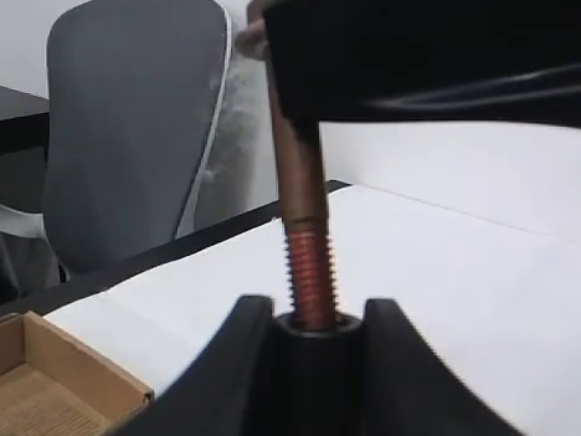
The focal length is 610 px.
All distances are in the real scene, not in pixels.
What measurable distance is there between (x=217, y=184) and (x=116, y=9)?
33.8 centimetres

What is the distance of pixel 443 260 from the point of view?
0.620 metres

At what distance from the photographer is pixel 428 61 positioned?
0.100 m

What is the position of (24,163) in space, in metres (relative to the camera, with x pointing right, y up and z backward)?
(-0.555, 0.115, -1.301)

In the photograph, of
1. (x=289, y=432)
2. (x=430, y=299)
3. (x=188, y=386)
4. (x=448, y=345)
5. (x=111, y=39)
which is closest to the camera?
(x=188, y=386)

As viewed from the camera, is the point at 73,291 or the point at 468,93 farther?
the point at 73,291

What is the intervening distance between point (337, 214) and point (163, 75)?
1.219ft

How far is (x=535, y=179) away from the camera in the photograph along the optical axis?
660 mm

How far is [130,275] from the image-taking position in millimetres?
616

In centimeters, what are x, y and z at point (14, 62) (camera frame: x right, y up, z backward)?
(-67.0, 37.8, -150.3)

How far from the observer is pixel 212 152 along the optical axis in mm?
1052

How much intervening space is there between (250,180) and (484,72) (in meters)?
0.913

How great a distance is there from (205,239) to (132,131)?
36.2 centimetres

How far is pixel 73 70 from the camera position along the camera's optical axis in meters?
1.078

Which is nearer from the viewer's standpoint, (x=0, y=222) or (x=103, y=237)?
(x=103, y=237)

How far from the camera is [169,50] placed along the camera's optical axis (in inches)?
36.11

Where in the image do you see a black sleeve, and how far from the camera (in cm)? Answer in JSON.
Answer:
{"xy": [315, 405], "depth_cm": 10.6}

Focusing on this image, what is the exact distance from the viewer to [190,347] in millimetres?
500
